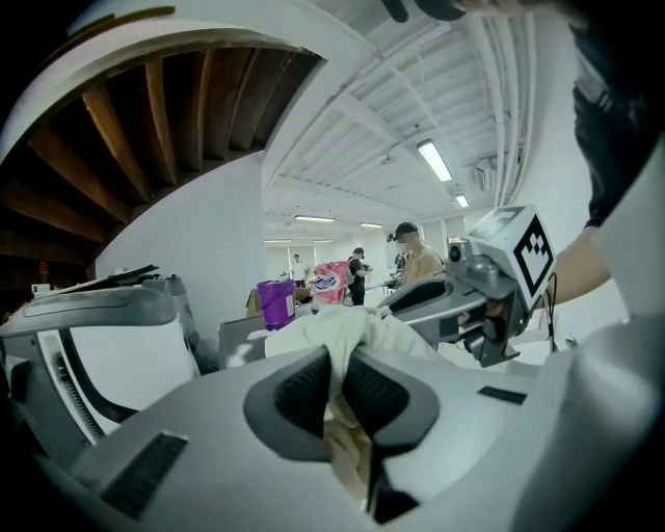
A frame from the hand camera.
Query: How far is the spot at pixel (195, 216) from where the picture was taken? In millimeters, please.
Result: 1135 millimeters
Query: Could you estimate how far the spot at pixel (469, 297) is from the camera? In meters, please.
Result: 0.108 meters
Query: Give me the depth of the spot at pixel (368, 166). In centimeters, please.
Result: 227.3 centimeters
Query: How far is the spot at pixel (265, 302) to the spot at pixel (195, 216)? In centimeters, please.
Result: 129.0 centimeters
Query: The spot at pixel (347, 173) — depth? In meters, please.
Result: 2.440 meters
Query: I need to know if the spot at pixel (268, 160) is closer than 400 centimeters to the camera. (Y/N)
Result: Y
